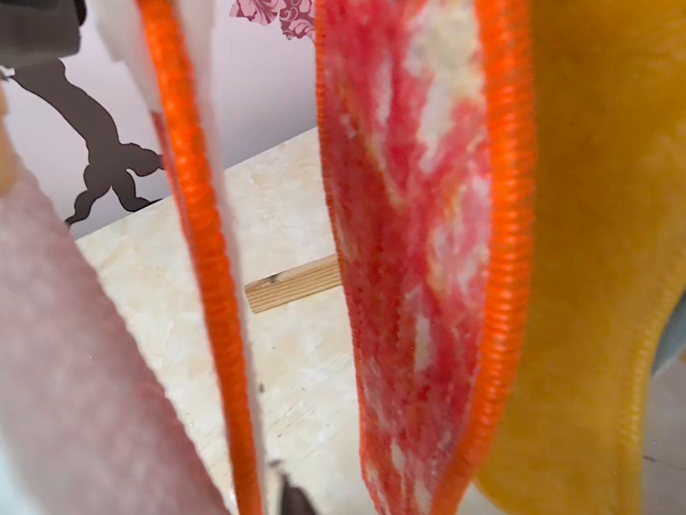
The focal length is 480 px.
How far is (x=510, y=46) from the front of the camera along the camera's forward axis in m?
0.079

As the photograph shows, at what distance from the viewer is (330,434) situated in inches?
13.08

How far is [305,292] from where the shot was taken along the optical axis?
431 mm

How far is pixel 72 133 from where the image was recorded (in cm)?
61.0

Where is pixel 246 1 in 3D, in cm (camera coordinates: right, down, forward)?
(-13.2, -32.6, 63.1)

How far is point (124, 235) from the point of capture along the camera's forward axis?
1.947 ft

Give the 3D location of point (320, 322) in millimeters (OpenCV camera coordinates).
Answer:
(-21, 49, 408)

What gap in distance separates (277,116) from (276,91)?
0.116 feet

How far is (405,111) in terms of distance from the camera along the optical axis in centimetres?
10.0

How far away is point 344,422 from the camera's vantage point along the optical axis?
33.7 centimetres

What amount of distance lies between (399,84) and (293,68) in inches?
25.67

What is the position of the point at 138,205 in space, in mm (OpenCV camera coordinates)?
(-321, -77, 699)

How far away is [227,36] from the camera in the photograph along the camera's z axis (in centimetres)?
64.1

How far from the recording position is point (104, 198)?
2.203 feet

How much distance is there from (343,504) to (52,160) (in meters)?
0.590
